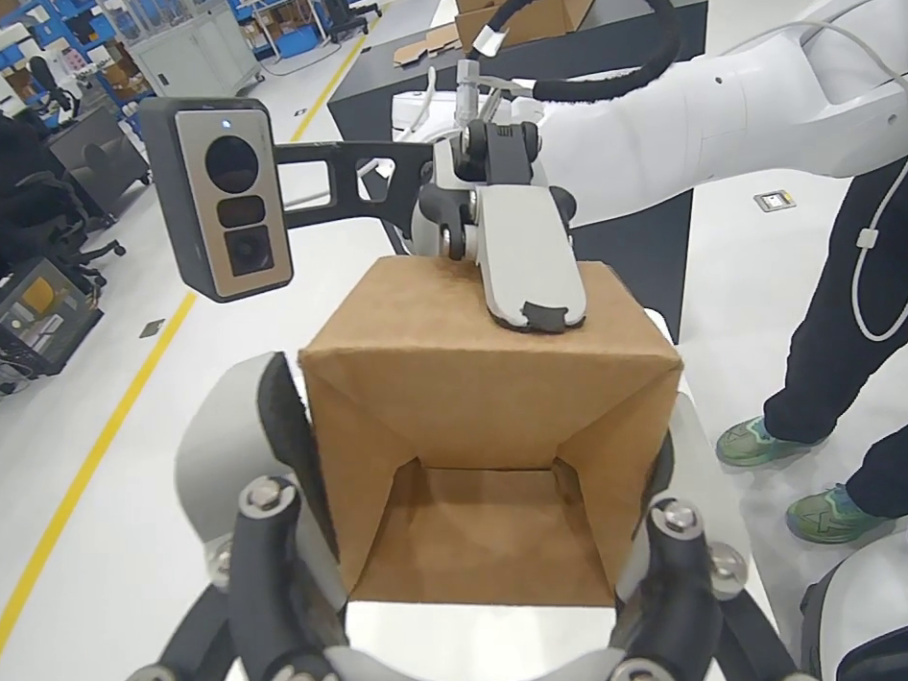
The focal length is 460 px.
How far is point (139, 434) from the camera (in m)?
1.800
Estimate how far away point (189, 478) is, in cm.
8.4
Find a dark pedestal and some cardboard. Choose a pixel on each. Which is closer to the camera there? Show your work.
Dark pedestal: at (645, 245), depth ≈ 111.5 cm
Cardboard: at (488, 459), depth ≈ 11.9 cm
Comparison: 11.9 < 111.5
Closer: cardboard
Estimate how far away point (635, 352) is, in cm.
8.9
